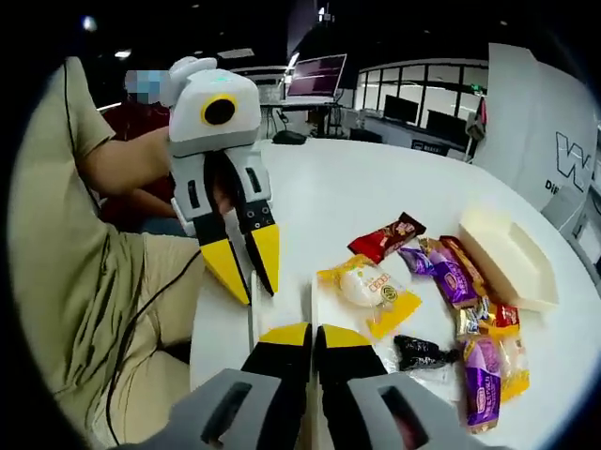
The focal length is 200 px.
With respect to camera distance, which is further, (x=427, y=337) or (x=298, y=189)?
(x=298, y=189)

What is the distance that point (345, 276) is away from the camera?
14.5cm

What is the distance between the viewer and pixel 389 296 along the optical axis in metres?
0.131

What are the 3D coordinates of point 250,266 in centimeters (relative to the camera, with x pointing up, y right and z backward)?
(-2.7, -5.3, -16.5)

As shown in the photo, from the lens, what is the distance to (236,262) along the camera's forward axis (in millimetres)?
124

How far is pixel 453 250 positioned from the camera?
0.570ft

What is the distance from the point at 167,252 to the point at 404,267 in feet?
1.135

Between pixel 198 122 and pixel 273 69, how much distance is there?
5.470 metres

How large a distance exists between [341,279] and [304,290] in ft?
0.097

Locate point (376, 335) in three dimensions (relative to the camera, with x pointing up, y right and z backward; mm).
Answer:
(-68, 45, -119)

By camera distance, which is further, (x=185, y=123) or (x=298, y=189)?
(x=298, y=189)

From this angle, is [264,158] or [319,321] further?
[264,158]

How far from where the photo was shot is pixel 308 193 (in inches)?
10.89

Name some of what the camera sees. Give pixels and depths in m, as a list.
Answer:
- white table [347,183]: 0.316 m

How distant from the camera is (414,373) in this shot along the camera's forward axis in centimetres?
9.4

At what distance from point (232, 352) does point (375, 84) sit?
610.4cm

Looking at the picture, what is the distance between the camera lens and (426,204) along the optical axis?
0.283m

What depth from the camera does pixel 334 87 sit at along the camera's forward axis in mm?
627
